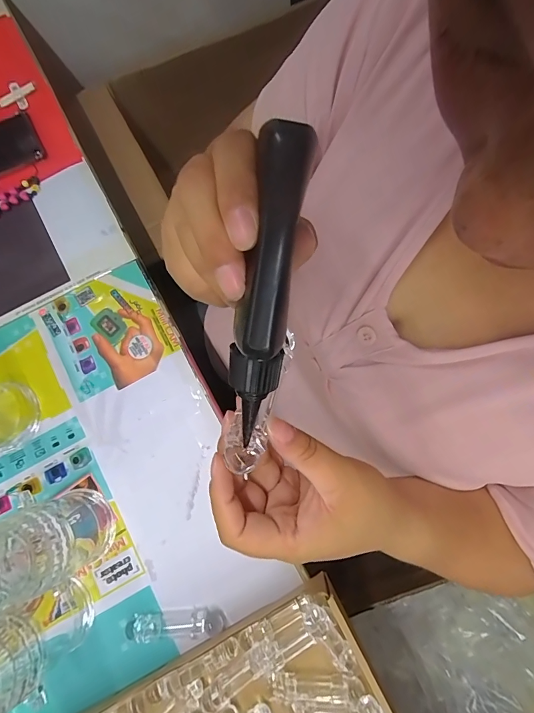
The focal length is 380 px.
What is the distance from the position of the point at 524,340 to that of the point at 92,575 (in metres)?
0.46

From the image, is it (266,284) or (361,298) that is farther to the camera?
(361,298)

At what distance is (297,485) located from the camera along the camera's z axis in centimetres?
24.3

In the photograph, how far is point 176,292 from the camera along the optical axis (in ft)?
2.00

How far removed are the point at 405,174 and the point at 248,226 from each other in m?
0.15

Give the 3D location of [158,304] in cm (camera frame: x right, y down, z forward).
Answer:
(-13.2, -6.4, 46.0)

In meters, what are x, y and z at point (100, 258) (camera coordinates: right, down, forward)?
(-0.208, -0.122, 0.470)

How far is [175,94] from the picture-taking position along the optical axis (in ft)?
2.43

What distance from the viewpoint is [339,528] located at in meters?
0.21

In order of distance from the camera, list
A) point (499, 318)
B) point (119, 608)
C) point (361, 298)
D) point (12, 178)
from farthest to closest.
point (12, 178) → point (119, 608) → point (361, 298) → point (499, 318)

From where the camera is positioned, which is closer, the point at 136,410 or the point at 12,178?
the point at 136,410

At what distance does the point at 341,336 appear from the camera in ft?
0.98

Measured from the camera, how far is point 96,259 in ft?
1.54

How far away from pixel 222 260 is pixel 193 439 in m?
0.32

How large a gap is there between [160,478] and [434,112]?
0.41 metres

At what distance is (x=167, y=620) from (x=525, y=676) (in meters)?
0.55

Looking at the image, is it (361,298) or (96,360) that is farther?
(96,360)

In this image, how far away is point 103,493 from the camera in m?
0.42

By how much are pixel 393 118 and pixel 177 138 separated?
0.72m

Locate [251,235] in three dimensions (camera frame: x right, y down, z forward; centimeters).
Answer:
(-0.6, -4.6, 14.2)

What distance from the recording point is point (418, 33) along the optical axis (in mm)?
208

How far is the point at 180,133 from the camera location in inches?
31.88

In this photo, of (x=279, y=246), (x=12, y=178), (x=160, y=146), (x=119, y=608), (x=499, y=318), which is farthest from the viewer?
(x=160, y=146)
